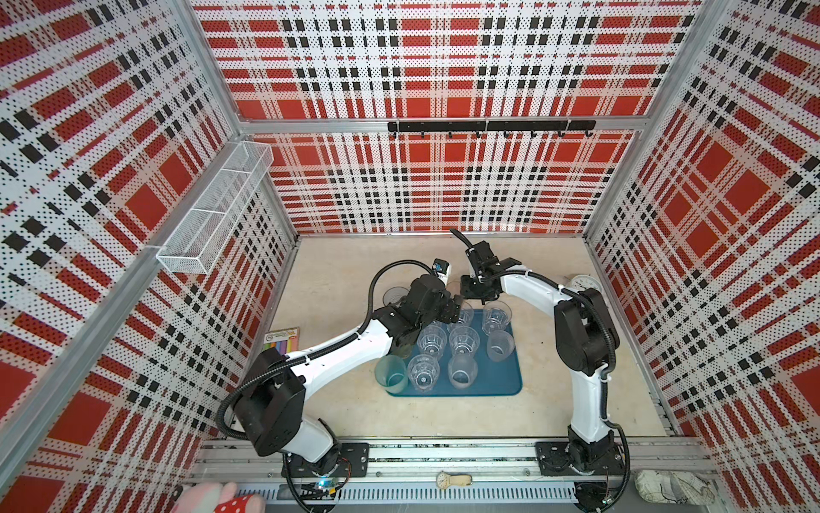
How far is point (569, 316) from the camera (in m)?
0.532
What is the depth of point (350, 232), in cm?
128.0
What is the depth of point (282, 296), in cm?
106.5
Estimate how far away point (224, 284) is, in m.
0.871
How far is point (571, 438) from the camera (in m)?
0.683
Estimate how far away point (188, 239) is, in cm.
69.7
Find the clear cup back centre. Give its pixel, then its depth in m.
(463, 342), 0.929 m
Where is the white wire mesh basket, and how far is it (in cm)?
(192, 246), 69.2 cm
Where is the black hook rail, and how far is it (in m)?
(449, 127), 0.893 m
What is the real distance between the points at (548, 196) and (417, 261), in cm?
67.9
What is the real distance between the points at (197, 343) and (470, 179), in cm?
92.8
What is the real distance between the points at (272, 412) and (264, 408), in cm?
3.9
